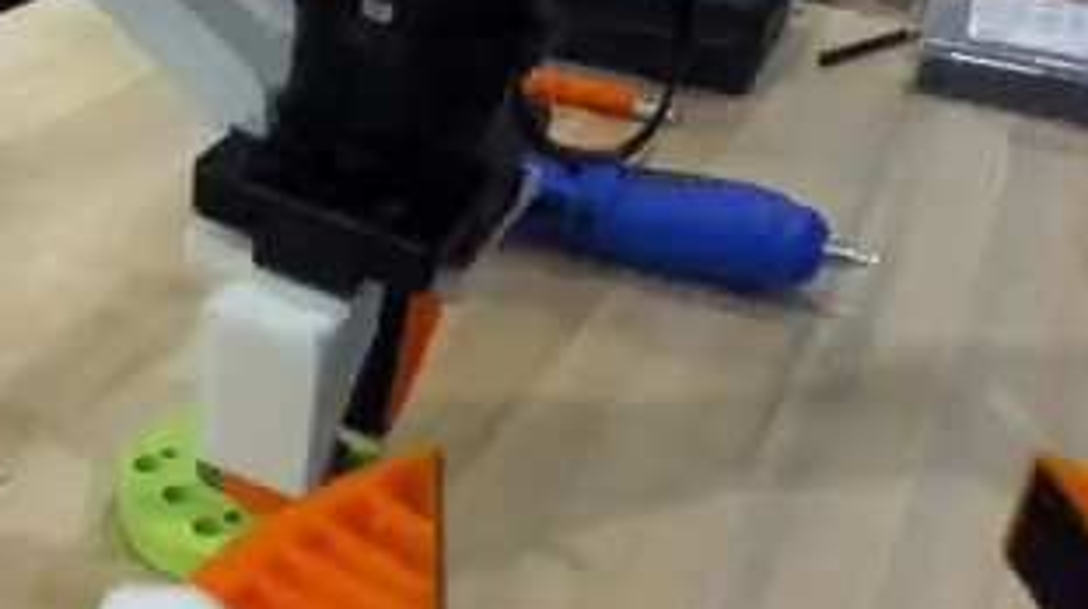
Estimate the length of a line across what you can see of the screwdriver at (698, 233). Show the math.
Real span ≈ 4.5 cm
Opposite edges: (691, 279), (708, 179)
Span in the image = √((708 - 691)² + (279 - 179)²) = 101 px
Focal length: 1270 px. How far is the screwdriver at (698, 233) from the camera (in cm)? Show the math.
Depth = focal length × real span / span in the image = 1270 × 4.5 / 101 = 56.6 cm
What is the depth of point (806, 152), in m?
0.715
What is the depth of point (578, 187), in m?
0.576
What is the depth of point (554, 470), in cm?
46.7
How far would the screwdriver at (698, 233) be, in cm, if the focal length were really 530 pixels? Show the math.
Depth = focal length × real span / span in the image = 530 × 4.5 / 101 = 23.6 cm
